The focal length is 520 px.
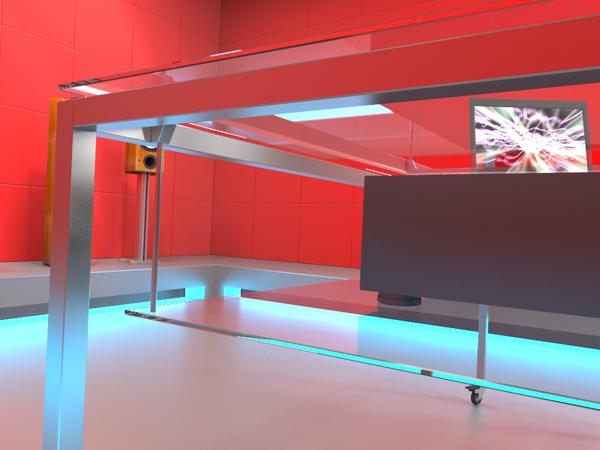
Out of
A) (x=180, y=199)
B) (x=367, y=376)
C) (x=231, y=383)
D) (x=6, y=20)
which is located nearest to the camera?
(x=231, y=383)

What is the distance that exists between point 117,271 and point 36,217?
0.85 metres

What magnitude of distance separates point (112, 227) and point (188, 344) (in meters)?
1.94

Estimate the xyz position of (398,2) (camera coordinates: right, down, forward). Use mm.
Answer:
(746, -1695, 3950)

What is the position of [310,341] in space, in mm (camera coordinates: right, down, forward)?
(9, 94, 420)

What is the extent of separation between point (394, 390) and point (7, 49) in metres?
3.14

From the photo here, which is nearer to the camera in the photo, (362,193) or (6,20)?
(6,20)

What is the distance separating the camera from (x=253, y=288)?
11.9ft

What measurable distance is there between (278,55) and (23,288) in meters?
2.73

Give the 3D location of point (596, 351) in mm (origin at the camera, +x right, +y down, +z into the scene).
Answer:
(245, 104, 429)

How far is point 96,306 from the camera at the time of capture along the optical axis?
10.6 feet

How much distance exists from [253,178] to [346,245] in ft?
3.67

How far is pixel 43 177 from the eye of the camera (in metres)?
3.53

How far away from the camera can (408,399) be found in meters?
1.75

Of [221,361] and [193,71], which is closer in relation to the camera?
[193,71]

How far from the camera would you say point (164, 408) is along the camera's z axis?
5.17ft

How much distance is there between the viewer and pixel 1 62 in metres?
3.28

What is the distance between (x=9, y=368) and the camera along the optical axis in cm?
190

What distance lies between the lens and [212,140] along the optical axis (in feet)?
1.97

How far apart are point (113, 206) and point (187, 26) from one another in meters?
1.77

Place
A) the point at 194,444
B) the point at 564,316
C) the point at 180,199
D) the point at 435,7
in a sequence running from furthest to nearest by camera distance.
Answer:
the point at 180,199, the point at 435,7, the point at 194,444, the point at 564,316

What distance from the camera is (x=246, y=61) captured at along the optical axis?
1.18ft

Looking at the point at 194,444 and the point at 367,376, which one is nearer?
the point at 194,444
